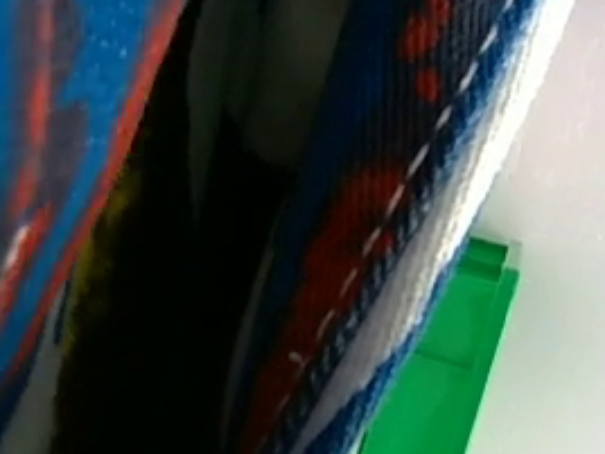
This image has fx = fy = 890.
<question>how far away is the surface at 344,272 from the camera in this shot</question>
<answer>8.2cm.</answer>
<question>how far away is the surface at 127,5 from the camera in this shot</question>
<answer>7.5cm.</answer>
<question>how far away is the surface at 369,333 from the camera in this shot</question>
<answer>8.2cm.</answer>
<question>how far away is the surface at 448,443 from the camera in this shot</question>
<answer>52.5cm.</answer>
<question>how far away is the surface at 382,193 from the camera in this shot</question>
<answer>8.2cm.</answer>
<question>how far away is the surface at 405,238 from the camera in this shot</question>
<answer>8.2cm.</answer>
